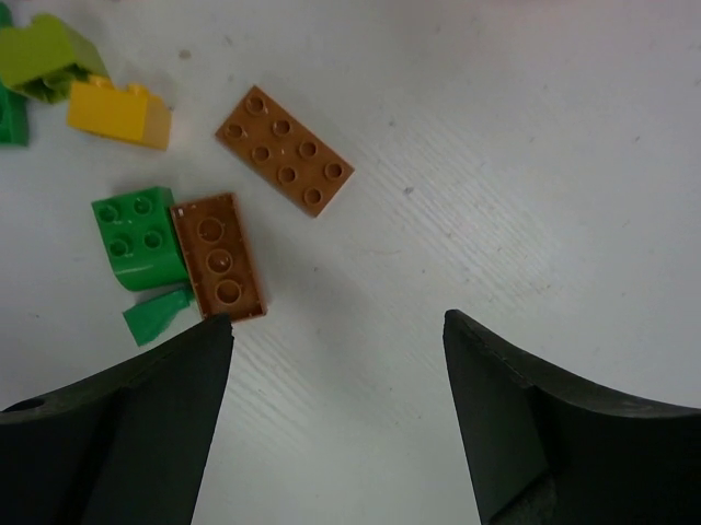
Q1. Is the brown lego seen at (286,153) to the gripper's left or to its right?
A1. left

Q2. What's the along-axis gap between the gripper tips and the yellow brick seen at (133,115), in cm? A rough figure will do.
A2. 9

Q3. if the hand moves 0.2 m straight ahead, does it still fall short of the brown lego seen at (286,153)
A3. no

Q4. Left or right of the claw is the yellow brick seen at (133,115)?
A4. left

